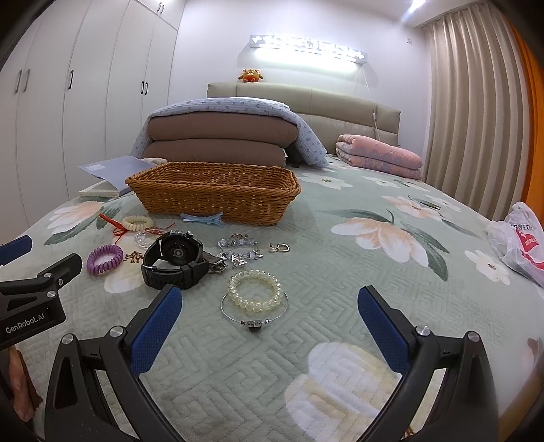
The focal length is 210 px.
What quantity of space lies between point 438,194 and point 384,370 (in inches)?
48.30

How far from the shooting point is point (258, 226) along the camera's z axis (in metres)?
0.320

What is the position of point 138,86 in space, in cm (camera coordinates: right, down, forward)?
(-113.5, -120.1, 121.4)

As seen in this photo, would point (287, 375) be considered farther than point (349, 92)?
No

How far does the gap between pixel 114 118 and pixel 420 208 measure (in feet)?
6.166

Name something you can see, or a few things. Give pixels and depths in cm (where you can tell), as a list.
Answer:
- pearl bracelet (255, 289)
- thin wire bangle (255, 314)
- watch (175, 260): 21.7 cm
- plastic bag (520, 238)

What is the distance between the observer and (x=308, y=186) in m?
0.580

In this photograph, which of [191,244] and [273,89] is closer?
[191,244]

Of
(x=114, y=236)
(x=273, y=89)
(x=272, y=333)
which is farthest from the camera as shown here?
(x=273, y=89)

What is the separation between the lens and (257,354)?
13.1 centimetres

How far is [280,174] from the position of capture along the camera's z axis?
43.4 cm

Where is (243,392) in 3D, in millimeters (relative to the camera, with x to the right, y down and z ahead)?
(-18, 107, 102)

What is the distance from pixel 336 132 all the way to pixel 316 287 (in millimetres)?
1820

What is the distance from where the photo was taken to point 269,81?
5.564ft

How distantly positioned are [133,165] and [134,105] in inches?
51.56

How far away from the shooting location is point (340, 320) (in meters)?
0.164

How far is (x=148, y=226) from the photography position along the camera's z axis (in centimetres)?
27.6

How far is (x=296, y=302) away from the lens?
7.16 inches
